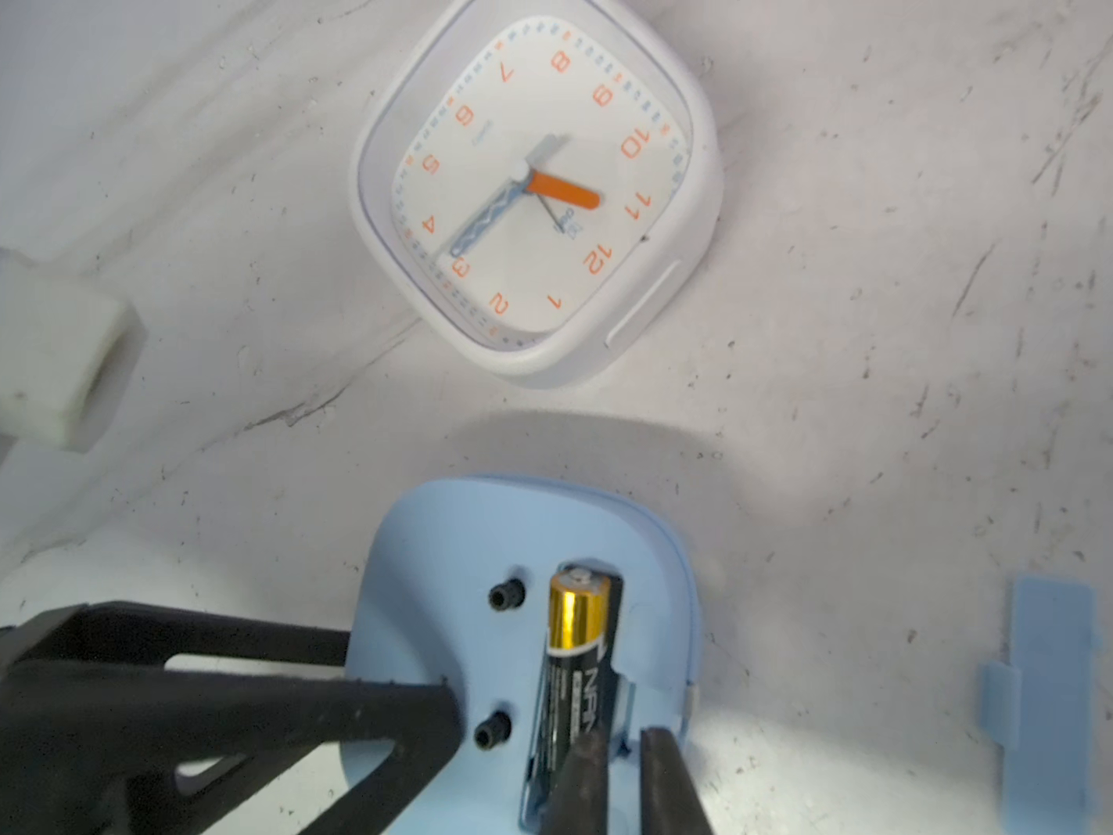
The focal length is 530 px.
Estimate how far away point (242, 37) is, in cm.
24.8
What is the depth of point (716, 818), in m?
0.146
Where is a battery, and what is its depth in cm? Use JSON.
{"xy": [577, 673], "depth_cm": 12.0}
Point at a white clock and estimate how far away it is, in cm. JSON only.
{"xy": [536, 167], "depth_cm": 14.7}
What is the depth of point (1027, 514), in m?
0.131
